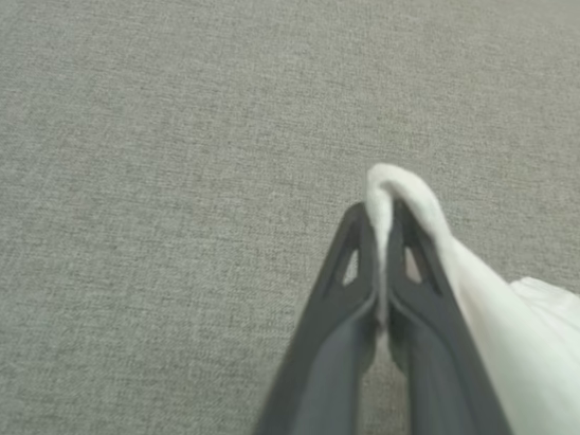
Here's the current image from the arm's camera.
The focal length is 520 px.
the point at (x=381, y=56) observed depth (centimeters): 26.7
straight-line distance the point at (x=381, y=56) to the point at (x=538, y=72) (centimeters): 9.5
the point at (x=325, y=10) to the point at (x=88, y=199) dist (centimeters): 17.4
